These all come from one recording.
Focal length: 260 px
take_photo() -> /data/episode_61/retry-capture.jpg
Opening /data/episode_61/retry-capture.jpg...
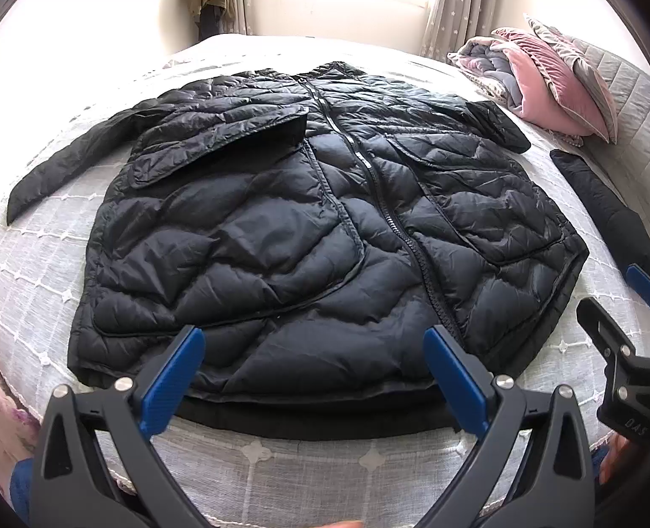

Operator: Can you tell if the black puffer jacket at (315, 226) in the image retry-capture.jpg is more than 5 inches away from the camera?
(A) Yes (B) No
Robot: (A) Yes
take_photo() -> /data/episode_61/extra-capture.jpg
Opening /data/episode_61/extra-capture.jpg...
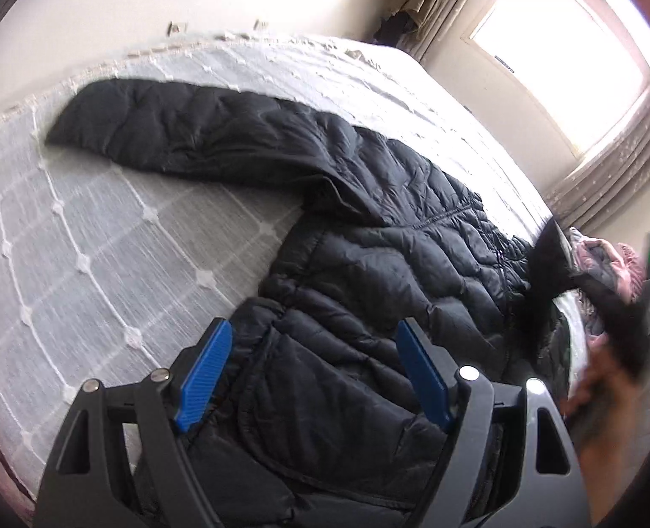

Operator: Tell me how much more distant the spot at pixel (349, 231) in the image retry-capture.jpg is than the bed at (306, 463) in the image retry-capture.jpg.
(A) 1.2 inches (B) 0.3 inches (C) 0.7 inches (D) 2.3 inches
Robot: (D) 2.3 inches
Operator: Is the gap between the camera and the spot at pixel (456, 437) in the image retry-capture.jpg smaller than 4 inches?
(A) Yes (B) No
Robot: (B) No
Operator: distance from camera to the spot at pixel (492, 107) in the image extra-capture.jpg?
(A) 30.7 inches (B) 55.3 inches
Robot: (B) 55.3 inches
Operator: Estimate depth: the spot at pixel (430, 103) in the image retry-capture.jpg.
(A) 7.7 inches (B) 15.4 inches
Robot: (B) 15.4 inches
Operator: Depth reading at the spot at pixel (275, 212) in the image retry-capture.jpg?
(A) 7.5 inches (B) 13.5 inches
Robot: (A) 7.5 inches
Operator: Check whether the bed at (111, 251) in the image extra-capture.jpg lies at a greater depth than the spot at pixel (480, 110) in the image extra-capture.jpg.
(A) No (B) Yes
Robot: (A) No
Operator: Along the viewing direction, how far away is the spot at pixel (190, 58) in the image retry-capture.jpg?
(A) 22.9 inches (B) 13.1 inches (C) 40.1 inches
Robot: (A) 22.9 inches
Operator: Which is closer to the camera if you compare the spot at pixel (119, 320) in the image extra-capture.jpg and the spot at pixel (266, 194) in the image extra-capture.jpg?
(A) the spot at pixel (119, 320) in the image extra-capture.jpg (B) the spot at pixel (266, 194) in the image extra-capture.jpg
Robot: (A) the spot at pixel (119, 320) in the image extra-capture.jpg
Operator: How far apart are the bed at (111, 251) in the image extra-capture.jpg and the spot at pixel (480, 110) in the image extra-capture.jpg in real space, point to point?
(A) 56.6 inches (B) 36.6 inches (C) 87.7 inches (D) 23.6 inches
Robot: (C) 87.7 inches
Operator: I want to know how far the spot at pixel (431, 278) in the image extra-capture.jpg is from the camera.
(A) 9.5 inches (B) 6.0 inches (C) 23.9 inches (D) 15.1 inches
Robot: (A) 9.5 inches
